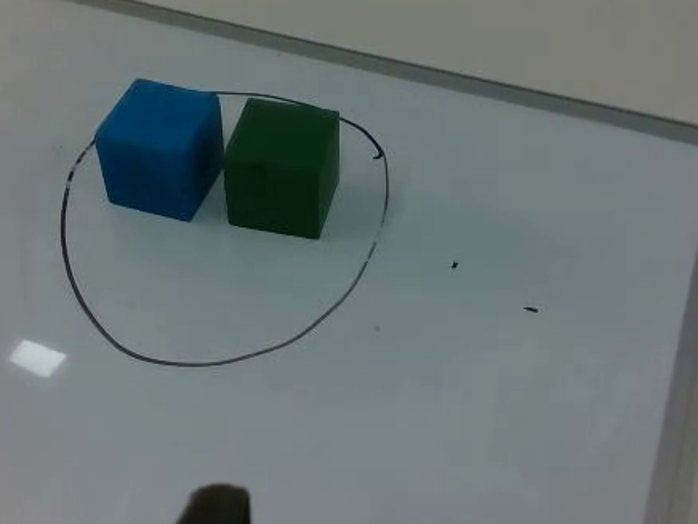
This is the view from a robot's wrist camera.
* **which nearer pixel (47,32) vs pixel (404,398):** pixel (404,398)
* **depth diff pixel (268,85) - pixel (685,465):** 17.3 cm
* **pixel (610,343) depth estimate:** 46.9 cm
